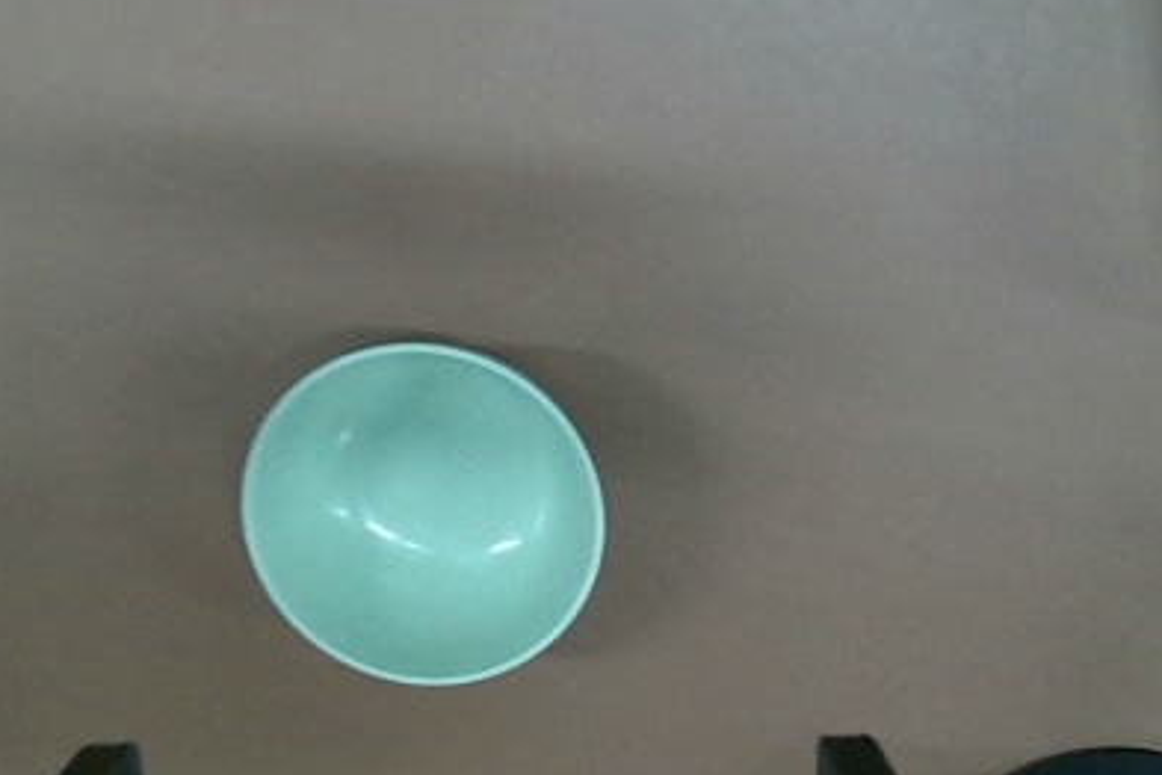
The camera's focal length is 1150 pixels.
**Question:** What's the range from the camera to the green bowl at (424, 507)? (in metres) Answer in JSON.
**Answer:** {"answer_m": 0.474}

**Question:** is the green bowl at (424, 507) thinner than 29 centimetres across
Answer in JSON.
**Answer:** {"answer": true}

